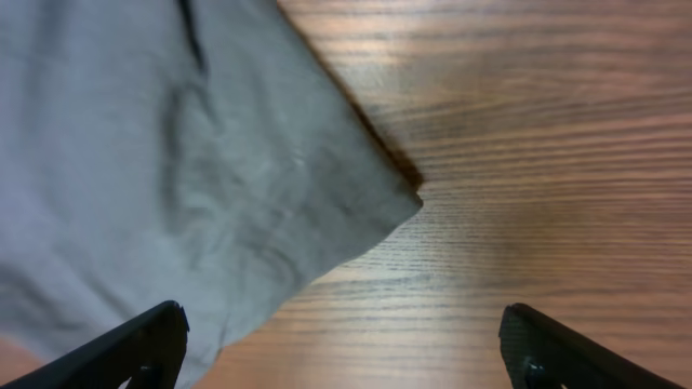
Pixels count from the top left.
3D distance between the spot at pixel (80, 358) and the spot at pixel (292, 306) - 6.5 inches
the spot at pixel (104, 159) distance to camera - 8.2 inches
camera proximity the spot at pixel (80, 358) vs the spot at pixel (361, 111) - the spot at pixel (80, 358)
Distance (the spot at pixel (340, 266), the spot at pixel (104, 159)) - 6.1 inches
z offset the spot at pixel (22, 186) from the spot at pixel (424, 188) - 2.2 inches
